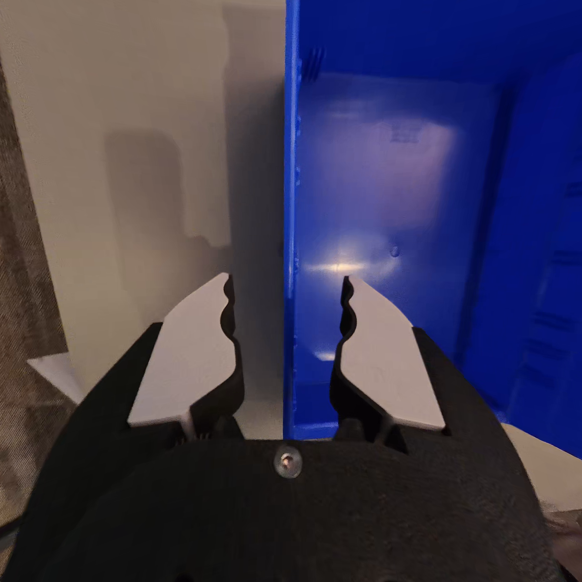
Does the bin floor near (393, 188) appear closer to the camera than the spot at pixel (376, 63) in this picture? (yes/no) No
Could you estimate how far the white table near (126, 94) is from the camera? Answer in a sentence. It's 17.2 centimetres away.
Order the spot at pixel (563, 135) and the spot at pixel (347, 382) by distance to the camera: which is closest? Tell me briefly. the spot at pixel (347, 382)
